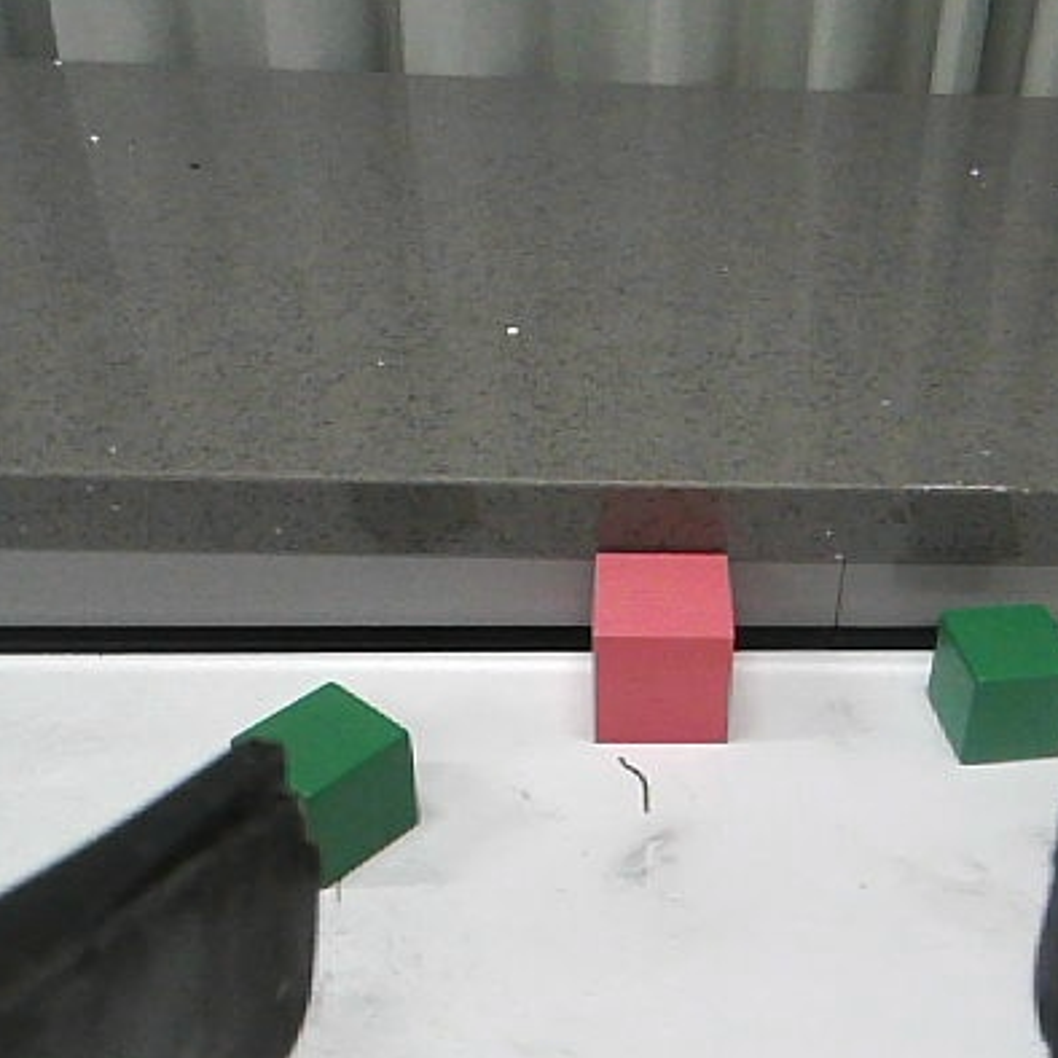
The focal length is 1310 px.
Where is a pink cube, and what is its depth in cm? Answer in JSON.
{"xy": [661, 608], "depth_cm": 55.9}
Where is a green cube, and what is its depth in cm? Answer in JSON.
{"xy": [1008, 675], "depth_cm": 55.1}
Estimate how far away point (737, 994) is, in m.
0.473
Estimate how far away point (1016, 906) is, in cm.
51.2
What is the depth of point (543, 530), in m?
0.592
